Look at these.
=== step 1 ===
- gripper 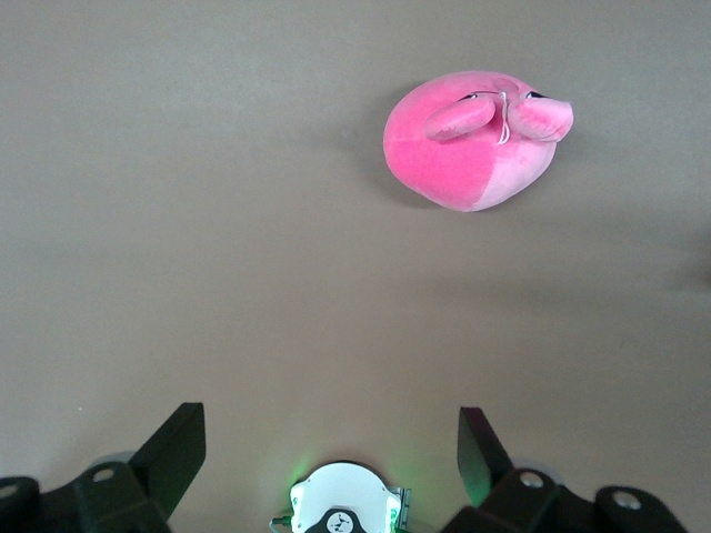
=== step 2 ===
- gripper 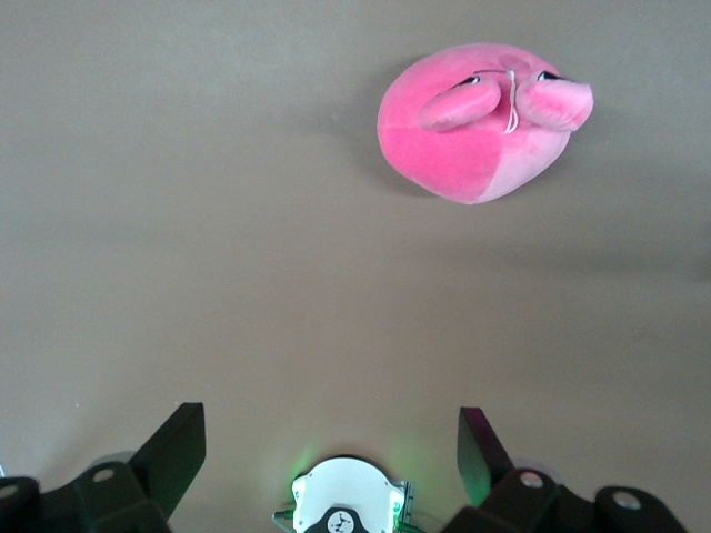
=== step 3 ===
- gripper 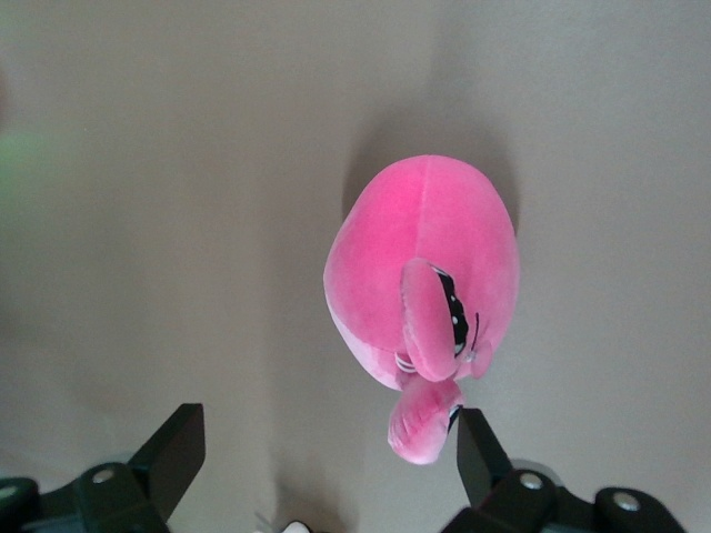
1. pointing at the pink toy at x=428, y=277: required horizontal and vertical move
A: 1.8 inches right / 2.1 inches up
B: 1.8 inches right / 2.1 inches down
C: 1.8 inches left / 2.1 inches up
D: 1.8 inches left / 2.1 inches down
A
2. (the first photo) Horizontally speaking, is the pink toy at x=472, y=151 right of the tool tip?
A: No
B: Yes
B
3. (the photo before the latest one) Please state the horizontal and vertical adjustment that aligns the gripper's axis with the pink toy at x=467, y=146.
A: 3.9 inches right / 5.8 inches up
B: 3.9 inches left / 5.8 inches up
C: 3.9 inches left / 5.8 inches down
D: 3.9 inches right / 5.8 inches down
A
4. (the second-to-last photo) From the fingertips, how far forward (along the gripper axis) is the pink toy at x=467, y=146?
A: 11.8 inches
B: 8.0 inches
B
